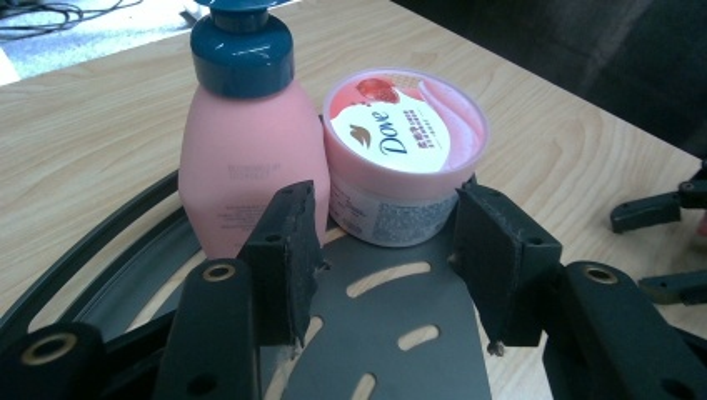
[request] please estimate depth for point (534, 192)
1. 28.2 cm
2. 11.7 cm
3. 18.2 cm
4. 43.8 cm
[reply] 1
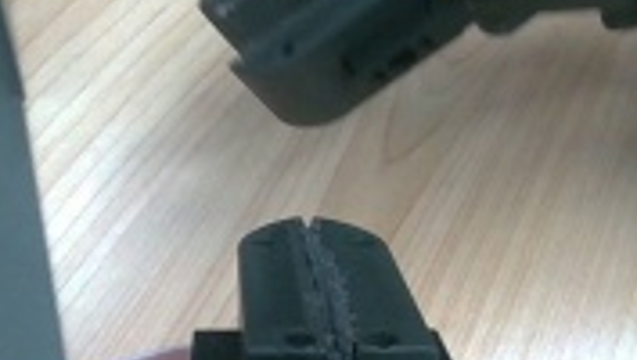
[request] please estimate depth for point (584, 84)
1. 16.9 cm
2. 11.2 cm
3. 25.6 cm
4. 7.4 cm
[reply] 3
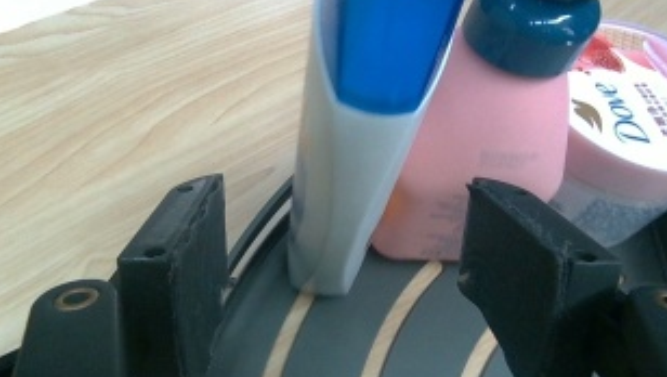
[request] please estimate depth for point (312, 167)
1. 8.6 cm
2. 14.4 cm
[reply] 2
